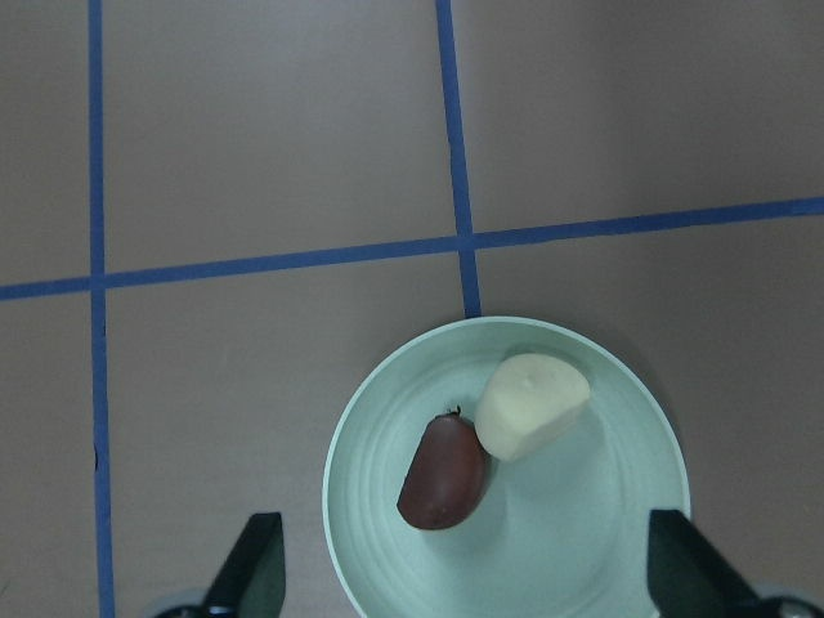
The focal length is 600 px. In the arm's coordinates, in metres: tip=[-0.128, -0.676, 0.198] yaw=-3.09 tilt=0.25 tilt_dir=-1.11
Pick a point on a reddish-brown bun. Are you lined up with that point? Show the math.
Reddish-brown bun: at (442, 470)
Spot straight below the gripper: (469, 455)
Offset right in the picture ≈ -0.014 m
Offset up in the picture ≈ -0.008 m
Picture right, in the arm's axes = (cos(yaw), sin(yaw)) = (cos(-3.09), sin(-3.09)) = (-0.999, -0.052)
Picture up, in the arm's axes = (-sin(yaw), cos(yaw)) = (0.052, -0.999)
Move = offset right · picture right + offset up · picture up = -0.014 · (-0.999, -0.052) + (-0.008) · (0.052, -0.999) = (0.014, 0.009) m
Target = tip + move = (-0.128, -0.676) + (0.014, 0.009) = (-0.114, -0.667) m
Length of the move = √(0.014² + 0.009²) = 0.017 m
Lined up (within 0.02 m)? 0.017 < 0.02, so yes
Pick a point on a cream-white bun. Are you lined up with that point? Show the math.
Cream-white bun: at (533, 407)
Spot straight below the gripper: (469, 455)
Offset right in the picture ≈ 0.033 m
Offset up in the picture ≈ 0.025 m
Picture right, in the arm's axes = (cos(yaw), sin(yaw)) = (cos(-3.09), sin(-3.09)) = (-0.999, -0.052)
Picture up, in the arm's axes = (-sin(yaw), cos(yaw)) = (0.052, -0.999)
Move = offset right · picture right + offset up · picture up = 0.033 · (-0.999, -0.052) + 0.025 · (0.052, -0.999) = (-0.032, -0.027) m
Target = tip + move = (-0.128, -0.676) + (-0.032, -0.027) = (-0.160, -0.703) m
Length of the move = √((-0.032)² + (-0.027)²) = 0.042 m
Lined up (within 0.02 m)? 0.042 ≥ 0.02, so no
